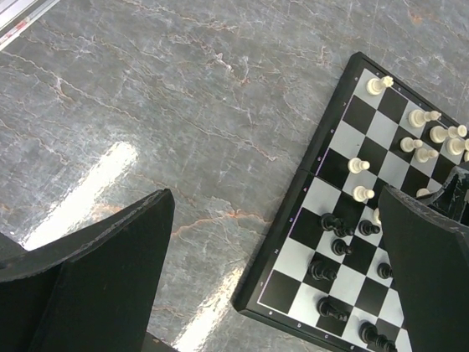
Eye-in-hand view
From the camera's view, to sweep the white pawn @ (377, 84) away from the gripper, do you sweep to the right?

Yes.

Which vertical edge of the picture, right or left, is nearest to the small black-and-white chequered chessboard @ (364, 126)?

Right.

